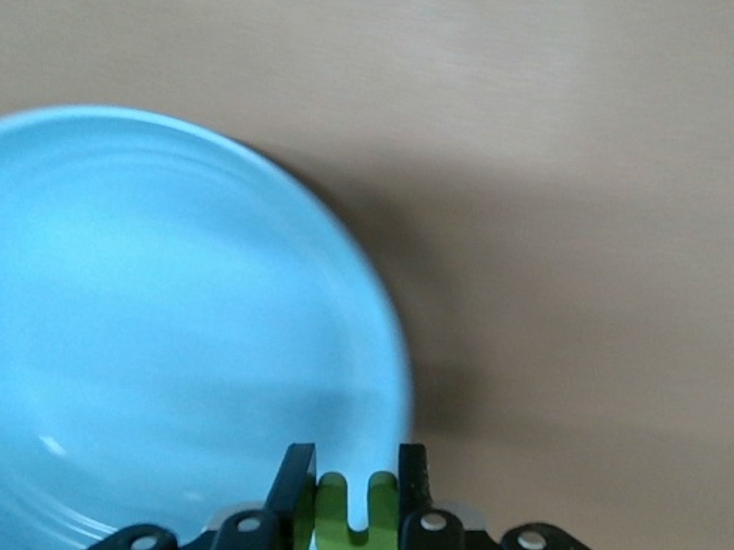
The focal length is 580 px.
(1) Give me the depth of the point at (510, 266).
1: 32.4 cm
2: 21.0 cm
3: 76.9 cm
4: 49.9 cm
Solution: 2
(2) Of the point at (422, 485) and the point at (208, 388), which sits deeper in the scene?
1: the point at (422, 485)
2: the point at (208, 388)
Solution: 2
(3) What's the as-the-crow-flies distance from the blue plate @ (133, 342) to the point at (419, 397)?
1: 11.2 cm
2: 20.2 cm
Solution: 1
